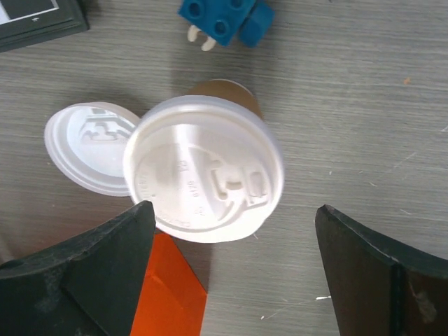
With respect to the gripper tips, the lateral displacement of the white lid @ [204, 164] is 1.5cm left.
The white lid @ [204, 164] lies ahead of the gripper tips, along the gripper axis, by 1.5cm.
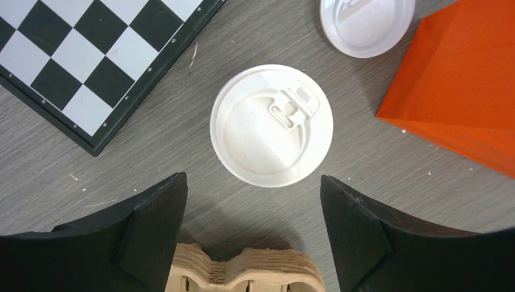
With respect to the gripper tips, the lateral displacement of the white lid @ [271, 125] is 1.2cm right.
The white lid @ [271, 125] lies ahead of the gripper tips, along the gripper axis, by 4.9cm.
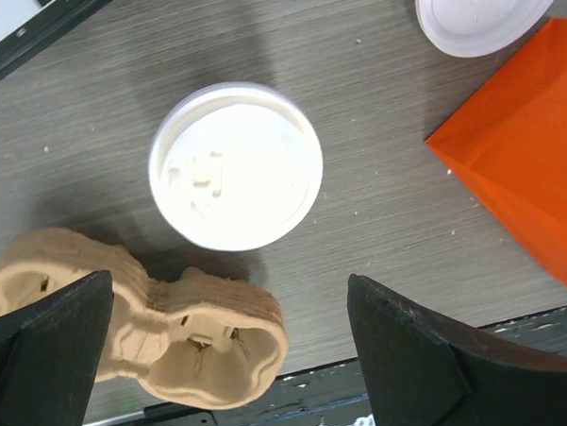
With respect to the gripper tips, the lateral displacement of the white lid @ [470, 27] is 15.7cm right.
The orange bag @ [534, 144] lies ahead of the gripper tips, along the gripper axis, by 10.1cm.
